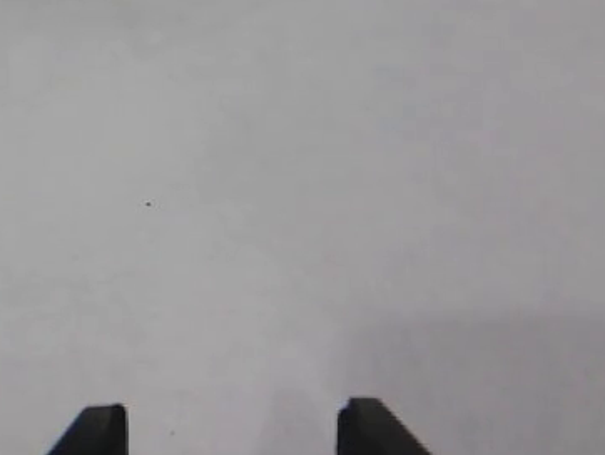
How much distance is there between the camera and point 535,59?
29.1cm

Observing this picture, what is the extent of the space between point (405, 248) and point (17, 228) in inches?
4.91

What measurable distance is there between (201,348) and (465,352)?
7.1 centimetres

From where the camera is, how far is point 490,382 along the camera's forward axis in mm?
219

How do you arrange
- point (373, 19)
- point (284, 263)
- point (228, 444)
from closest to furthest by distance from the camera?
point (228, 444) < point (284, 263) < point (373, 19)

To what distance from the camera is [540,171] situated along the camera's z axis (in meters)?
0.260

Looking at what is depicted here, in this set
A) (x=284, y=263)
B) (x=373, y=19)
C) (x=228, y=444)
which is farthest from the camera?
(x=373, y=19)

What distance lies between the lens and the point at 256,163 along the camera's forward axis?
273 millimetres

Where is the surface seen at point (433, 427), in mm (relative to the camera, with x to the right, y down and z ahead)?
(32, 50, 213)

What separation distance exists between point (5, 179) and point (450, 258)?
5.96 inches

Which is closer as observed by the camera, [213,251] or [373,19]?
[213,251]

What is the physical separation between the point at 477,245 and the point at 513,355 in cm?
3.6

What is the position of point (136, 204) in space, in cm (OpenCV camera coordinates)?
(-5.4, -0.7, 26.7)

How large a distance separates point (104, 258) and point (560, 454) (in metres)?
0.139

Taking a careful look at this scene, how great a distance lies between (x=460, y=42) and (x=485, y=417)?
0.464 feet

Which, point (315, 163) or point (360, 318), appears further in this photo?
point (315, 163)

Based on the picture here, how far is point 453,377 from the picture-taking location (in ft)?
0.724

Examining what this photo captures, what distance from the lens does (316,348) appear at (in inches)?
9.01

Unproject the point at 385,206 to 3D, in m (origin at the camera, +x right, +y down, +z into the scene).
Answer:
(0.025, -0.006, 0.257)

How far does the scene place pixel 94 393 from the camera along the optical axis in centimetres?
22.6

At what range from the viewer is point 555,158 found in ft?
0.862

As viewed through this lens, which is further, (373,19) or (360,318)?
(373,19)

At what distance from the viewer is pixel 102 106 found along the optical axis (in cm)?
29.8
